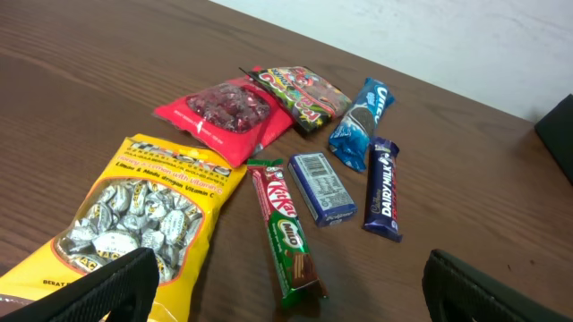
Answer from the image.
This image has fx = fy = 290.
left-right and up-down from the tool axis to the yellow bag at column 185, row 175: left 3 inches, then down 2 inches
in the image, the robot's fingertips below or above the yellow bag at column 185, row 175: below
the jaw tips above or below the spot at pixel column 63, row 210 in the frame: below
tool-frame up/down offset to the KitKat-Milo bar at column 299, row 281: down 4 inches
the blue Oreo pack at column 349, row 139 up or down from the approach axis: down
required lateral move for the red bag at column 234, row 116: left
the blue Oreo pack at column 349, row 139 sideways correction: right 3 inches
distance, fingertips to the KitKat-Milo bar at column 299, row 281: 5 inches
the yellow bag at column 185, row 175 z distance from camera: 10 inches
